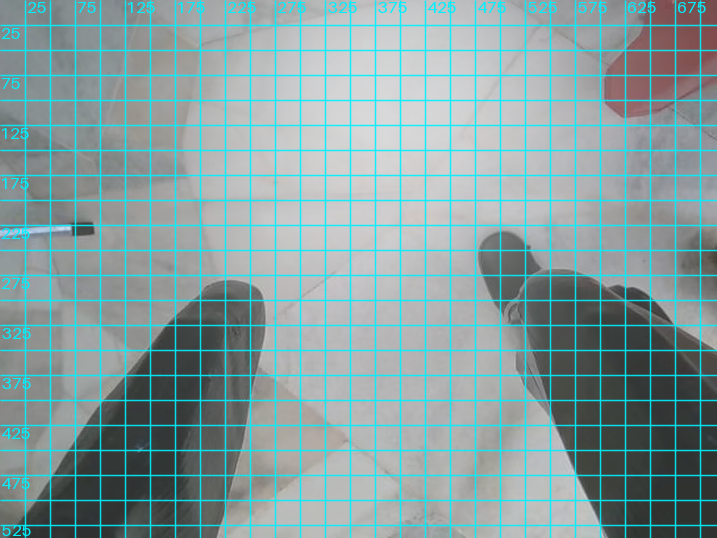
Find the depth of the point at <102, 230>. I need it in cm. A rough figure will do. 75 centimeters
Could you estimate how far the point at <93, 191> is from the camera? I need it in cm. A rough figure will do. 74 centimeters
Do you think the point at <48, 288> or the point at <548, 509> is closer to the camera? the point at <548, 509>
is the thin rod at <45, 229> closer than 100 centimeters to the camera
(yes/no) yes
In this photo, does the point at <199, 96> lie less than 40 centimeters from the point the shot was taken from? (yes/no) no
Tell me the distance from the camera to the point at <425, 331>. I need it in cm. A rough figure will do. 65 centimeters
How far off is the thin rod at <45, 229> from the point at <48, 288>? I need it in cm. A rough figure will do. 12 centimeters
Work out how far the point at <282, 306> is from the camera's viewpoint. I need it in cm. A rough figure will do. 69 centimeters
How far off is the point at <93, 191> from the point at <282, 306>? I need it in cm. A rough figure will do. 37 centimeters
